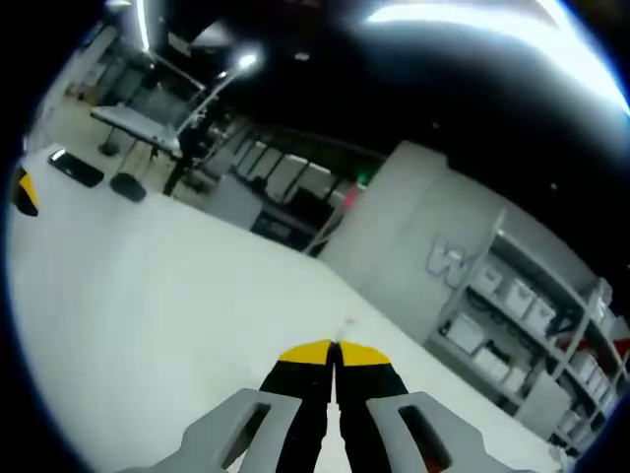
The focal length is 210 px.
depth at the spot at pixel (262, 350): 237 millimetres
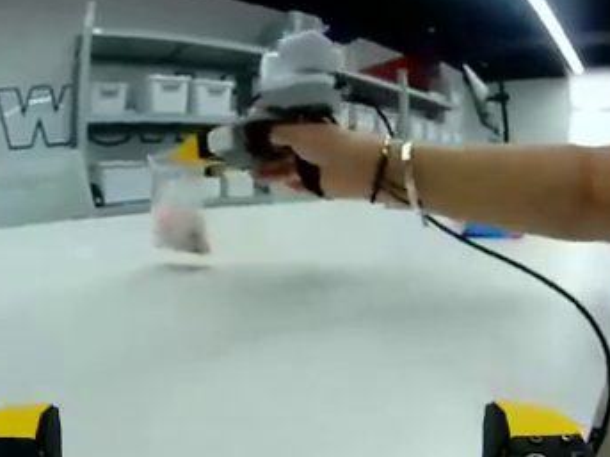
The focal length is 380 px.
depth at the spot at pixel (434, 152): 301 millimetres
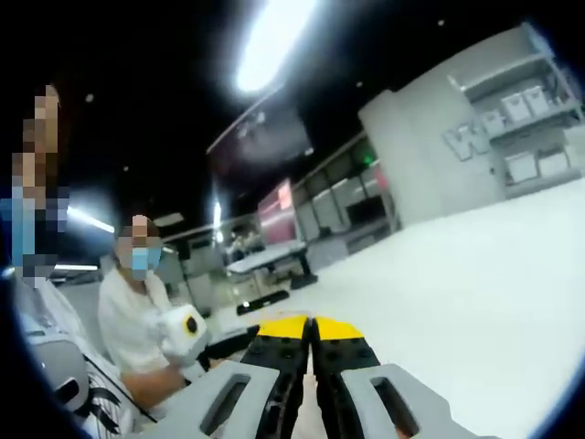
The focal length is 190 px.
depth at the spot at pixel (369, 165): 3644 millimetres
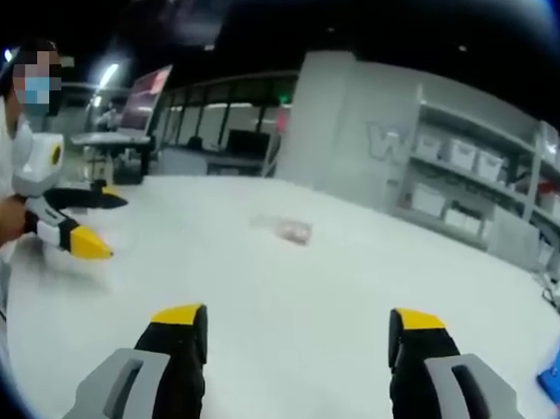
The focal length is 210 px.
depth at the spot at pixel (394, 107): 2259 millimetres
